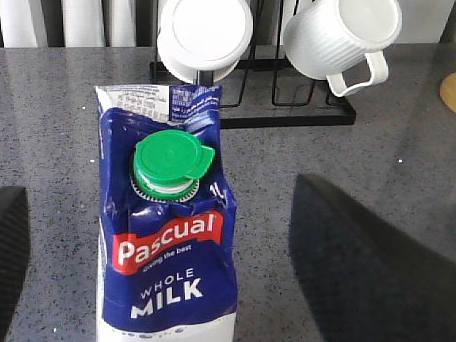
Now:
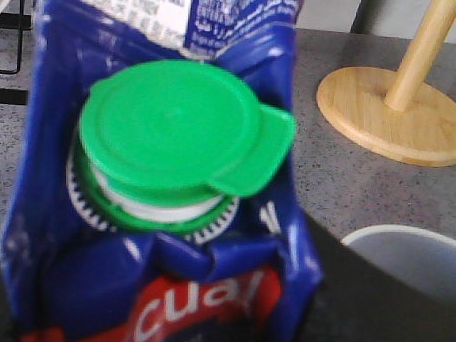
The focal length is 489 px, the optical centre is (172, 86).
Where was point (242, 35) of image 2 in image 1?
moved
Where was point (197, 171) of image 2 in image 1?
moved
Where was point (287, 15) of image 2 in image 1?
moved
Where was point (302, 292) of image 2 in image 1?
on the gripper
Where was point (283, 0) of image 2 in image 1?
moved
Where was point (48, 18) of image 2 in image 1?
moved
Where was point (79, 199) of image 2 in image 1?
moved
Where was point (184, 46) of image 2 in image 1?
moved
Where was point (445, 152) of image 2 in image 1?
out of view
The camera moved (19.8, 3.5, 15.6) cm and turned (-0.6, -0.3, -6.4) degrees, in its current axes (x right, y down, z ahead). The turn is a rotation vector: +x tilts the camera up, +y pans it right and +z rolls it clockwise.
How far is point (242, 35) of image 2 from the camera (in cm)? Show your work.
In image 1: it moved, so can't triangulate
Depth ≈ 9.0 cm
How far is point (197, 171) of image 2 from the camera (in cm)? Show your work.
In image 1: it moved, so can't triangulate
Depth ≈ 7.1 cm
